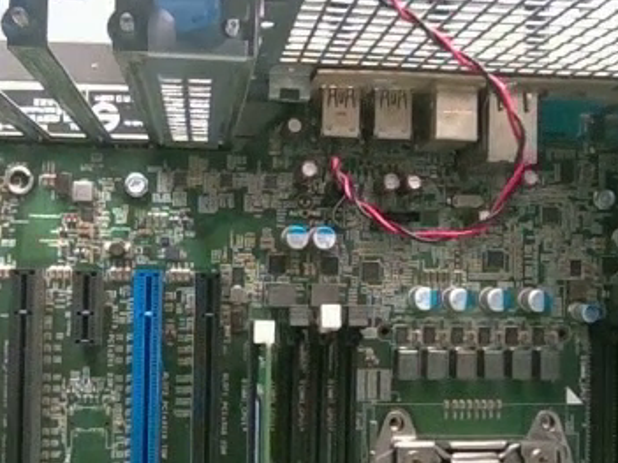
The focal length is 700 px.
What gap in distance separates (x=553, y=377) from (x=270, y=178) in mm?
123

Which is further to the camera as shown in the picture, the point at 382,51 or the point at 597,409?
the point at 597,409

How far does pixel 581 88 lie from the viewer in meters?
0.235

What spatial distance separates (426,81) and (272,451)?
0.439 feet

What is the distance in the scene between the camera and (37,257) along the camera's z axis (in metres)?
0.232

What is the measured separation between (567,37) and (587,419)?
14.4 cm

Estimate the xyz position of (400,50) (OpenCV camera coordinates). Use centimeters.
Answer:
(2.6, -5.1, 20.0)

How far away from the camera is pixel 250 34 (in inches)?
5.39

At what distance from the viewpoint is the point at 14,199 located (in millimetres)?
232

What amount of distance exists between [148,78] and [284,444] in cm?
14.2

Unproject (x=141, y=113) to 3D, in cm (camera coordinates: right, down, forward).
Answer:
(-4.5, -3.2, 18.5)

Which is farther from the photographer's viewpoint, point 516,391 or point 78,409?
point 516,391

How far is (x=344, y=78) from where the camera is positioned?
221 mm

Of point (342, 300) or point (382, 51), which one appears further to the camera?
point (342, 300)

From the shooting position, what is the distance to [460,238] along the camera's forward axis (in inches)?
10.05

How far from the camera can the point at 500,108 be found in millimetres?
229

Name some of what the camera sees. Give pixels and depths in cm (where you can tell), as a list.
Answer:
- red wire (442, 233)
- ram (264, 402): 21.2 cm

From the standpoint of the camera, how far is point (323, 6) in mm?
164
